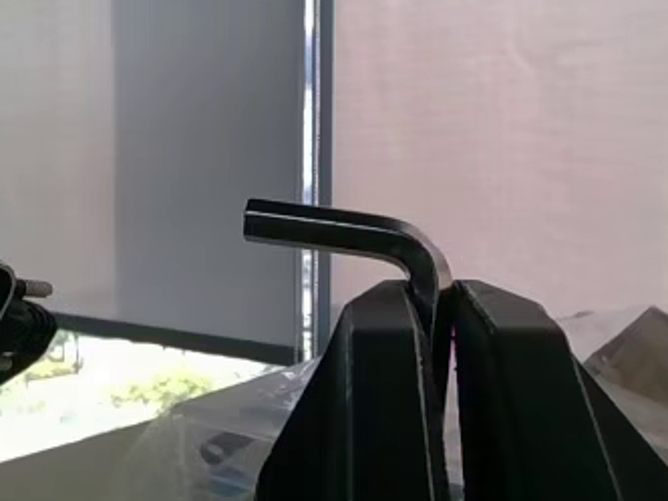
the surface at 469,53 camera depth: 87.5 centimeters
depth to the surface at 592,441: 6.7 centimeters
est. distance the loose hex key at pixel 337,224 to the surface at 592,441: 5.1 centimeters
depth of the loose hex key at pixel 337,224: 10.9 centimeters
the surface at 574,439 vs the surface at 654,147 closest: The surface at 574,439
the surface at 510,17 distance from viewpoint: 84.4 centimeters
